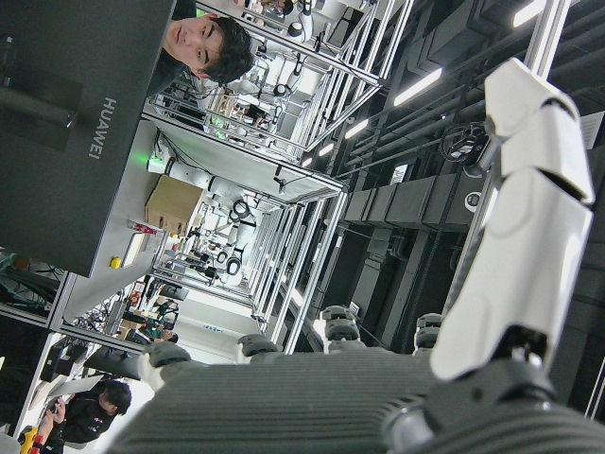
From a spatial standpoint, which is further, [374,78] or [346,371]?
[374,78]

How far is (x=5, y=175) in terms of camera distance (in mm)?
762

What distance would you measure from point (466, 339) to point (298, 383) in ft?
0.118

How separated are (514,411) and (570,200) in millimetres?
47

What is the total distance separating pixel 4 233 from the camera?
0.778 m

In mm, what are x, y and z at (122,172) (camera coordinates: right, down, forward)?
(-318, -101, 769)

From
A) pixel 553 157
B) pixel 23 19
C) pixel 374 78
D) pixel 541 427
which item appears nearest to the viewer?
pixel 541 427

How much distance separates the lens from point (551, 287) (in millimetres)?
84

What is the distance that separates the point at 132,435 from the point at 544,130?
0.360 ft

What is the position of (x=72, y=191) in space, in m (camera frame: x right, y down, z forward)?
(-0.403, -0.067, 0.762)

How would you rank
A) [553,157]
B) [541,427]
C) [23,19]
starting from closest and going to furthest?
1. [541,427]
2. [553,157]
3. [23,19]

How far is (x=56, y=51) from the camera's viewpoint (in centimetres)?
73.9

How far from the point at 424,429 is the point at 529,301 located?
0.031 meters

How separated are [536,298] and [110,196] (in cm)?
78.5

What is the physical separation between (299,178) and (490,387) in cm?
232.2

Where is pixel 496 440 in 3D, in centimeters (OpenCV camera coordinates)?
(3.1, 3.3, 7.0)

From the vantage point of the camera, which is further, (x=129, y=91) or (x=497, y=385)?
(x=129, y=91)

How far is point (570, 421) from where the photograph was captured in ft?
0.227

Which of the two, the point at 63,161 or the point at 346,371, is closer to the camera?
the point at 346,371

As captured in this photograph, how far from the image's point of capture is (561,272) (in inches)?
3.37

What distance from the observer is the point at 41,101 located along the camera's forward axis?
2.223 feet

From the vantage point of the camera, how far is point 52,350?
216.5cm

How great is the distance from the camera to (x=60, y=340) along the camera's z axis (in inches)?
87.83
